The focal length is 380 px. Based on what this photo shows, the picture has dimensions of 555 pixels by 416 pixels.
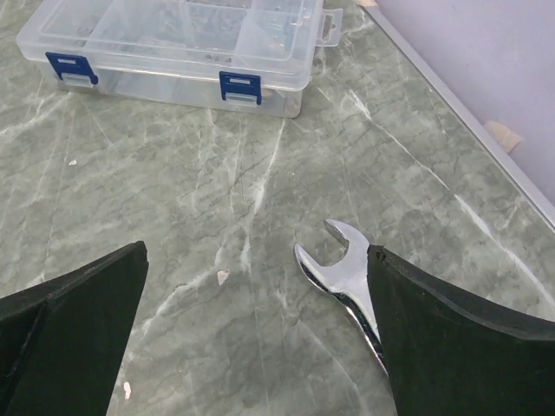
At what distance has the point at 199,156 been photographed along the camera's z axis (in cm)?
25.7

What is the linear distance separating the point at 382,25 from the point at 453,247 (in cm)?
21.0

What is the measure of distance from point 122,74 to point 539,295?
0.298 meters

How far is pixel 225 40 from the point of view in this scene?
10.75 inches

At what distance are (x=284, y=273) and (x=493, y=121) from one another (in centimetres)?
21.1

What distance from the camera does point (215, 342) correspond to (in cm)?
19.8

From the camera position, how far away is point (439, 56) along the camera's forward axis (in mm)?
324

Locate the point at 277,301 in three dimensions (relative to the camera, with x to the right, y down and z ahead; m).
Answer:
(0.000, 0.052, 0.209)

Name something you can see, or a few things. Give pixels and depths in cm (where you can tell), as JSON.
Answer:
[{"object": "chrome wrench", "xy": [336, 269], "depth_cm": 21.5}, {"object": "clear plastic organiser box", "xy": [172, 43]}]

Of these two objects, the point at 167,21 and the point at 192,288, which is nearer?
the point at 192,288

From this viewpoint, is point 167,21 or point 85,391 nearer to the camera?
point 85,391

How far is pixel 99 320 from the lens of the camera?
0.108m

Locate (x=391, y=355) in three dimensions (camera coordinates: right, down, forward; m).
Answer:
(0.036, 0.047, 0.119)

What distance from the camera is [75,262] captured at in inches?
8.60

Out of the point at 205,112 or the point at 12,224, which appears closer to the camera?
the point at 12,224

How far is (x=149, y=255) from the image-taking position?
8.70 inches

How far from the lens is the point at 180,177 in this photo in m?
0.248

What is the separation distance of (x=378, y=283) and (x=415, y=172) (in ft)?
0.465
